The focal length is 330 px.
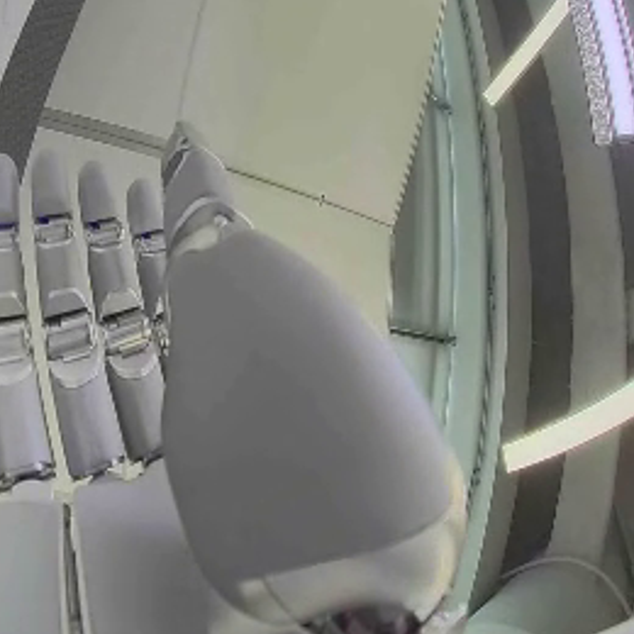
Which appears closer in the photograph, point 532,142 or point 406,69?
point 406,69

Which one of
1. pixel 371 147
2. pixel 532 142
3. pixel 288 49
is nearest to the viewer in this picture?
pixel 288 49

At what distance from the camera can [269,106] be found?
0.964m

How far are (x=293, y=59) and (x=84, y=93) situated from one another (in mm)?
659

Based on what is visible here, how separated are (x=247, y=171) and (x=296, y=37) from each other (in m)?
0.394

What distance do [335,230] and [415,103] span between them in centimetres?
53.9

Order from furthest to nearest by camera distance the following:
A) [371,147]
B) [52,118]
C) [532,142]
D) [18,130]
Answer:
[532,142] > [371,147] > [52,118] > [18,130]

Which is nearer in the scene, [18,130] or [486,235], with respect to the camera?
[18,130]

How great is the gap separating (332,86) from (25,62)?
1.027 m

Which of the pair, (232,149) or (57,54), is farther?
(232,149)

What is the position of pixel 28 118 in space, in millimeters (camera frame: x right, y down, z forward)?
(-264, -142, 201)

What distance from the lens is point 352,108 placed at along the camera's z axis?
109.1cm

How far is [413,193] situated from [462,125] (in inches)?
24.03

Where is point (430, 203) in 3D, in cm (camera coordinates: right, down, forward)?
(76.4, -56.7, 209.4)

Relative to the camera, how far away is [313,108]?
103.0cm

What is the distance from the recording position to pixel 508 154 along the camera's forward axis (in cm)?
175.8

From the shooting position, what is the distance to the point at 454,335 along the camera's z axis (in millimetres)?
2214

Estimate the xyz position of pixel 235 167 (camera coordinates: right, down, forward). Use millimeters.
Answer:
(-253, -378, 974)

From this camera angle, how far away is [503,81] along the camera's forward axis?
1.461m

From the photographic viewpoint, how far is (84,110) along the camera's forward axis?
680mm

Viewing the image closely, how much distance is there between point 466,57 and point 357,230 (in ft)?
5.190

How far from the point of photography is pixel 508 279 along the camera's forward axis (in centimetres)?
176.0

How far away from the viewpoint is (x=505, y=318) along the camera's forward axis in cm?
181.2
